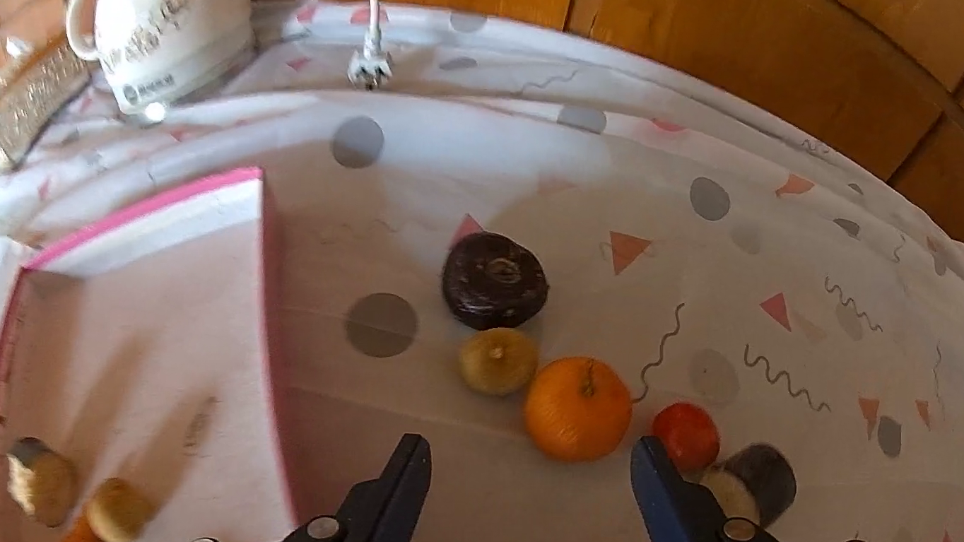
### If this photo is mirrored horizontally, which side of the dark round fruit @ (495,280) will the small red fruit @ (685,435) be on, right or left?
Left

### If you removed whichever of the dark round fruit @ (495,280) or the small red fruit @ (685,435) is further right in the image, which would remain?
The dark round fruit

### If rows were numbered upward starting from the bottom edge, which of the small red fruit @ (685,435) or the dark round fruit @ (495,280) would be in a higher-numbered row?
The dark round fruit

